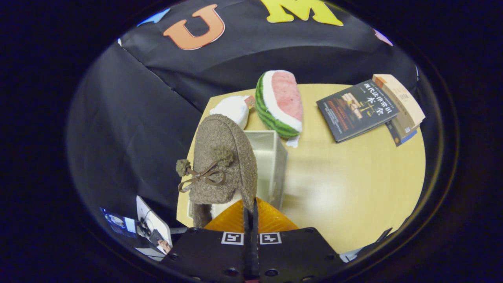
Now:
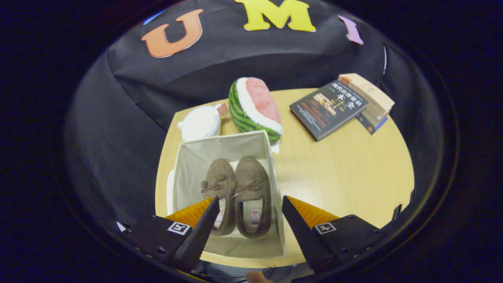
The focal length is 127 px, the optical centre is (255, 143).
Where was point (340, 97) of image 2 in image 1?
[370, 100]
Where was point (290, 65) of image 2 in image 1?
[323, 58]
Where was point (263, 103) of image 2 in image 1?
[286, 99]
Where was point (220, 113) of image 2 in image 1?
[248, 103]
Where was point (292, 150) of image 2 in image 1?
[309, 147]
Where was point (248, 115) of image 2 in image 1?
[269, 110]
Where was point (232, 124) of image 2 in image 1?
[258, 115]
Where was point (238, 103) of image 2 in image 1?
[261, 98]
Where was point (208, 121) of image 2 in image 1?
[235, 111]
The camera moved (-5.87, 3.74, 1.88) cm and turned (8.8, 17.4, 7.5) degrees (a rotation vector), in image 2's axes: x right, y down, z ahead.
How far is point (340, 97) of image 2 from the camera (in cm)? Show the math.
In image 1: (370, 100)
Lens distortion: too large to triangulate
Estimated depth ≈ 35.6 cm
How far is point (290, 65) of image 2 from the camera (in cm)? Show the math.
In image 1: (323, 58)
Lens distortion: too large to triangulate
Estimated depth ≈ 49.5 cm
